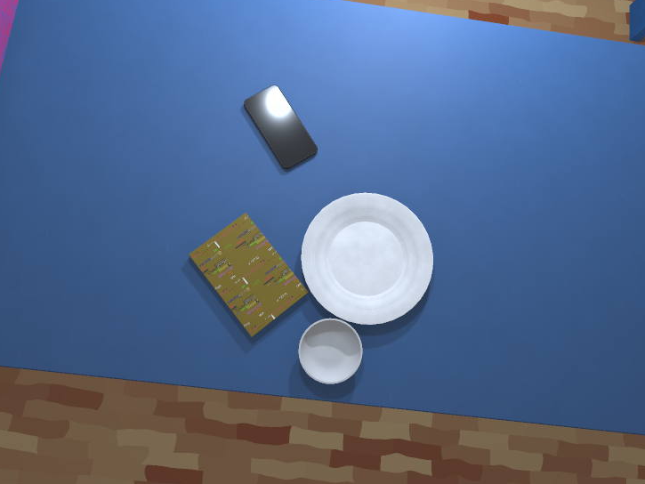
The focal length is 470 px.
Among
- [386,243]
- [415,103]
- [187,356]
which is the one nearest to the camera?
[187,356]

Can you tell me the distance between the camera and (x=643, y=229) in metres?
0.90

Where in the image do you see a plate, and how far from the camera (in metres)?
(366, 258), 0.850 metres

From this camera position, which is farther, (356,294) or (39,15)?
(39,15)

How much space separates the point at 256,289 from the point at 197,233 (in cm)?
14.8

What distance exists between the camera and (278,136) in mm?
876

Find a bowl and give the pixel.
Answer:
(330, 350)

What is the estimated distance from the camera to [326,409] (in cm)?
149.2

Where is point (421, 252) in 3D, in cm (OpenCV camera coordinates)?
(17.8, 1.9, 84.9)

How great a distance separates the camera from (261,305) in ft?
2.66

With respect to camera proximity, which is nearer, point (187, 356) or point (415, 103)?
point (187, 356)

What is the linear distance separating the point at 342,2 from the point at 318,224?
46.4cm

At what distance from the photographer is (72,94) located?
0.87 meters

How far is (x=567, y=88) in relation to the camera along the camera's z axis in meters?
0.95

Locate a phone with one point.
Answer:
(280, 126)

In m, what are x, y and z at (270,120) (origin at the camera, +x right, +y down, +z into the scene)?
(-0.099, -0.227, 0.881)

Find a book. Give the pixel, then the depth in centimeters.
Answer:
[248,274], 82.0 centimeters

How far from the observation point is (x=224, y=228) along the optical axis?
83.2 centimetres

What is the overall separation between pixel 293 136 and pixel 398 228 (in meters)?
0.26

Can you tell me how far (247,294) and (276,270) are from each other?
0.06m

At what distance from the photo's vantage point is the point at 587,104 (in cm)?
94.5
